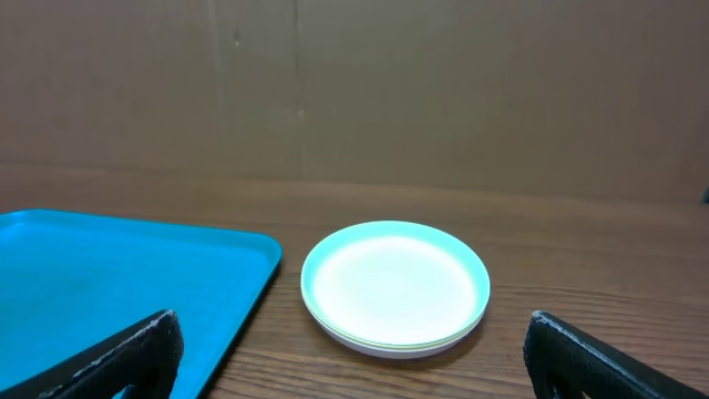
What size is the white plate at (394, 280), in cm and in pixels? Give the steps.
Physical size ≈ 18.0 cm
Edges: (301, 289), (489, 289)
Size in pixels = 489 − 301 = 188 px
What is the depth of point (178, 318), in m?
0.338
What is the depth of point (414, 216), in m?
0.529
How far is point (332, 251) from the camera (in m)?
0.412
